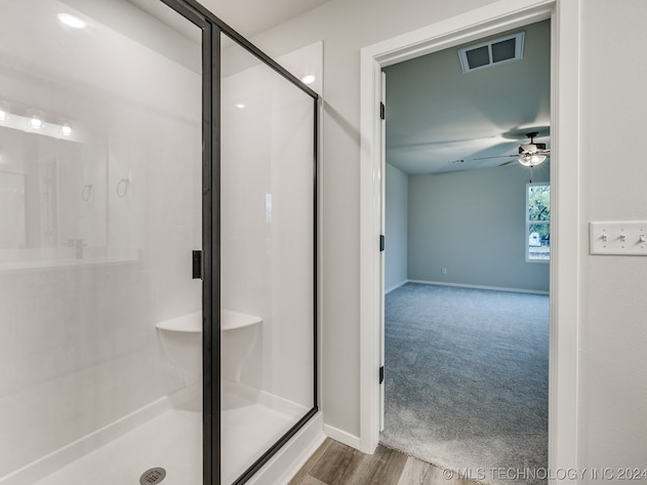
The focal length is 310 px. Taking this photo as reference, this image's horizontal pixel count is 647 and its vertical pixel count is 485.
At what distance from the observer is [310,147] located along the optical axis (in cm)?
180

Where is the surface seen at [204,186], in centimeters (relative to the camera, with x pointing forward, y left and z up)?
(118, 46, 22)

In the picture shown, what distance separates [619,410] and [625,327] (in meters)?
0.32

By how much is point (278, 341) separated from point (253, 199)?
2.70 ft

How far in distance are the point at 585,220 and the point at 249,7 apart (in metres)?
2.06

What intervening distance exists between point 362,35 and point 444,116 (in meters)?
2.26

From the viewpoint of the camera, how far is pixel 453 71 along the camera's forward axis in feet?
8.40

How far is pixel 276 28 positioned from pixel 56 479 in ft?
8.61

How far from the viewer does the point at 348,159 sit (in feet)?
5.66

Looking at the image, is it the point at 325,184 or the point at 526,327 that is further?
the point at 526,327

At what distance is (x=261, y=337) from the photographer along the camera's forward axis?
1.66 meters

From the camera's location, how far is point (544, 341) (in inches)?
130

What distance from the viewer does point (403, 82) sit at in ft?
9.21

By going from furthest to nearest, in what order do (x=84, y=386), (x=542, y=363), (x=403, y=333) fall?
(x=403, y=333) → (x=542, y=363) → (x=84, y=386)

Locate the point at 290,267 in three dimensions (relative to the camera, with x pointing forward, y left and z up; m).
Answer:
(1.76, 0.19, -0.14)

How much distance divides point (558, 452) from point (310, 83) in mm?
2165

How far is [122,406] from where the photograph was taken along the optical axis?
1536 mm

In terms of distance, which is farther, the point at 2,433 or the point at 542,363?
the point at 542,363

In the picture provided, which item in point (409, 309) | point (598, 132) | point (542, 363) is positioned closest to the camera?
point (598, 132)

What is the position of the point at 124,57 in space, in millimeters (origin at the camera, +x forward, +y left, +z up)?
(1465, 953, 884)

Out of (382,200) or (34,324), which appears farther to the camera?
(382,200)

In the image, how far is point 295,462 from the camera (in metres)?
1.58

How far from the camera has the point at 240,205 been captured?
57.4 inches
